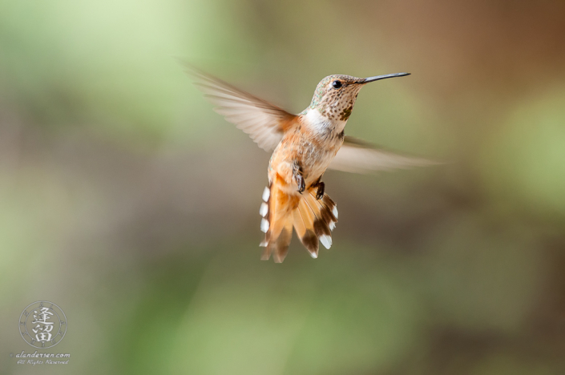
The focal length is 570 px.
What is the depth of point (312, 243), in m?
0.203
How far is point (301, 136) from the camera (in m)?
0.182
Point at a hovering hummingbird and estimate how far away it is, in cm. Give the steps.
Location: (302, 155)
Edge pixels: (201, 70), (331, 243)
Size in pixels = √((331 - 201)² + (243 - 70)²) = 216 px
True size ≈ 7.3 cm
Depth = focal length · true size / size in pixels = 570 · 7.3 / 216 = 19.3 cm
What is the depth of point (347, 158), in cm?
22.1
